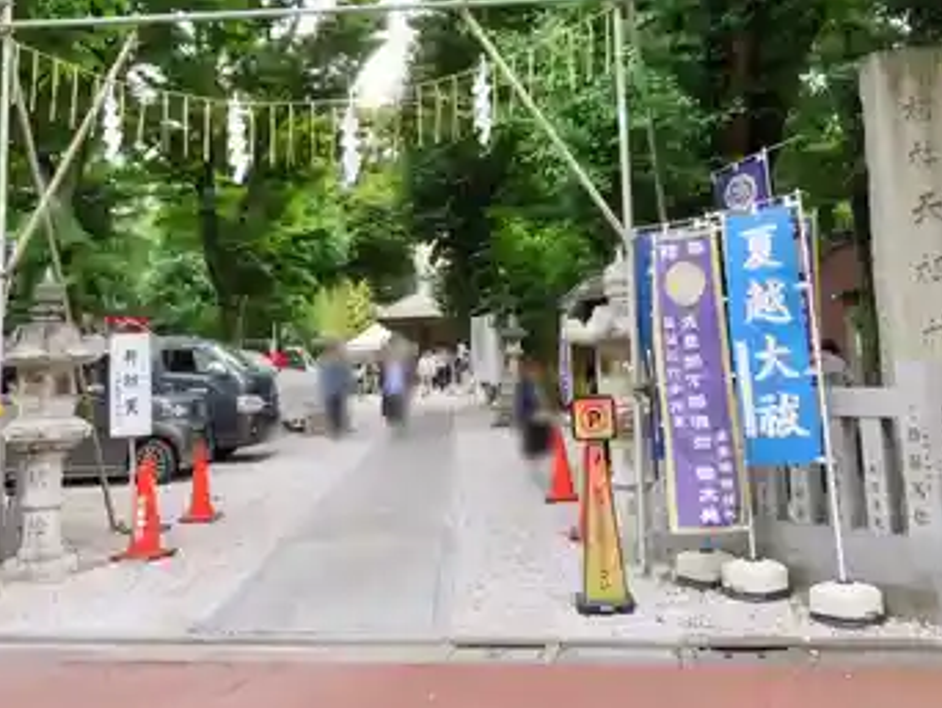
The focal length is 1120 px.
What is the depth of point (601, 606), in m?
7.05
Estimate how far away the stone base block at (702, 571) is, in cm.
763.7
